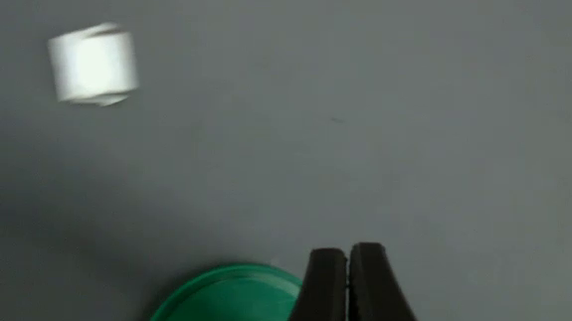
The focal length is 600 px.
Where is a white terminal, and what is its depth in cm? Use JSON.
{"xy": [94, 65], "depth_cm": 23.7}
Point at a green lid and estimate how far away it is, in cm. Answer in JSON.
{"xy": [219, 320], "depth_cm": 25.5}
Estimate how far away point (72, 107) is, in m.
0.245
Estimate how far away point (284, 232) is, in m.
0.262
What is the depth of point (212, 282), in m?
0.255
